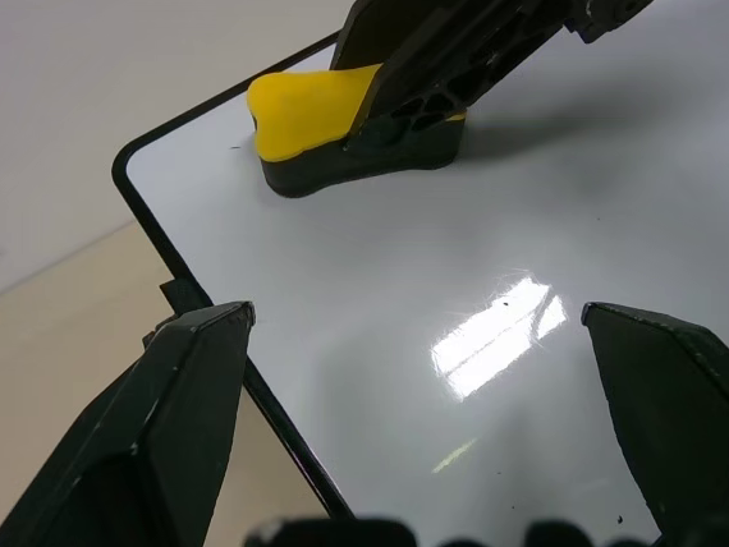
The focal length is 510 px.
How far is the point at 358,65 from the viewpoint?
0.562 ft

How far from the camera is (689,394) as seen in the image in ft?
0.231

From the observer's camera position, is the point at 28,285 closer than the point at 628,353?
No

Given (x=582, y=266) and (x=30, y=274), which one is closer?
(x=582, y=266)

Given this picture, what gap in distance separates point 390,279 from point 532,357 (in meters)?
0.047

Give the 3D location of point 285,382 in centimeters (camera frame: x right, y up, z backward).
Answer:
(-2.2, -3.0, -14.0)

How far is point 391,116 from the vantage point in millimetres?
146

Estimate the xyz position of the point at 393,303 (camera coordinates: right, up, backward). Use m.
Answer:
(0.009, -0.009, -0.151)

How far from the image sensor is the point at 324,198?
172 mm

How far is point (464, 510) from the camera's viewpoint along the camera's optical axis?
121 millimetres

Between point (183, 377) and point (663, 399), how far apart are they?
7.2 centimetres

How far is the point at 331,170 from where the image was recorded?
17.0 centimetres

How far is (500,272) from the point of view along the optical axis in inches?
6.03

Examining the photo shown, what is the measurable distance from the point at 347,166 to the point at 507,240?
0.058 meters

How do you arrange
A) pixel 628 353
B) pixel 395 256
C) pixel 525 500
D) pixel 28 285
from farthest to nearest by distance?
pixel 28 285
pixel 395 256
pixel 525 500
pixel 628 353

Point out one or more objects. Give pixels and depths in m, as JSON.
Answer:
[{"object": "eraser", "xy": [310, 109], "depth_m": 0.160}, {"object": "glossy board", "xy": [546, 223], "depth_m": 0.160}]

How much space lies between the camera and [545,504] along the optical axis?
11.9 centimetres

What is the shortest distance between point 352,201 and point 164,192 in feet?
0.219
